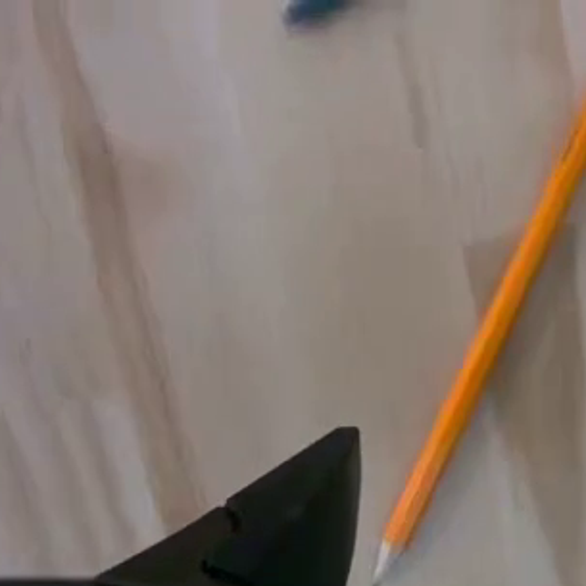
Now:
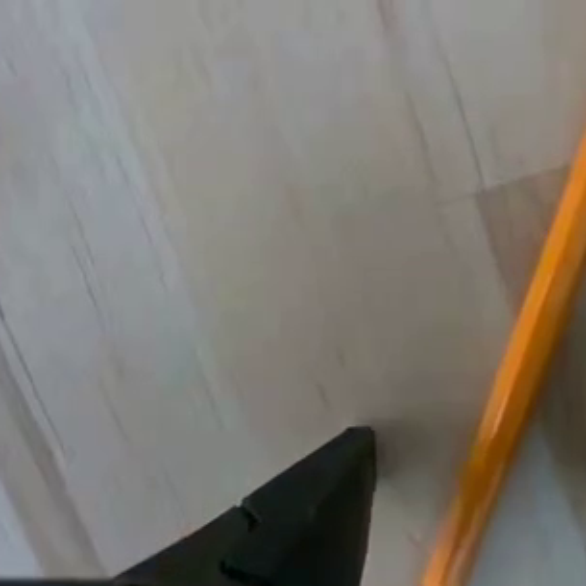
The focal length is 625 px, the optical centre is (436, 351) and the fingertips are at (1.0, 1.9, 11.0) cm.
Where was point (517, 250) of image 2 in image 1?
[484, 285]
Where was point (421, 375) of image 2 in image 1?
[415, 355]
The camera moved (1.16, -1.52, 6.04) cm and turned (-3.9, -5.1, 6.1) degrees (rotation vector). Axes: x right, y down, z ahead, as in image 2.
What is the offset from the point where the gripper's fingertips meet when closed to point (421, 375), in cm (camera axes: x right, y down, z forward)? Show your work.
Match in image 1: (415, 355)
Lens distortion: small
With the camera's turn undone = (415, 355) rotated by (3.9, 5.1, -6.1) degrees = (469, 312)
Parallax in y = 312 - 375 = -63 px
Pixels from centre = 312 - 351 = -39 px
Depth = (focal length * move down - pixels from centre * move ahead) / parallax = (625 * (-1.52) - (-39) * 6.04) / (-63) = (-950 - (-235.56)) / (-63) = -714.44 / (-63) = 11.3 cm
Right of the camera = (x - centre x) * depth / focal length = (421 - 436) * 11.3 / 625 = -0.3 cm
Down from the camera = (y - centre y) * depth / focal length = (375 - 351) * 11.3 / 625 = 0.4 cm
From the fingertips = (right, down, depth) - fingertips = (-0.3, 0.4, 11.3) - (1.0, 1.9, 11.0) = (-1.3, -1.5, 0.3) cm
Between the fingers? maybe
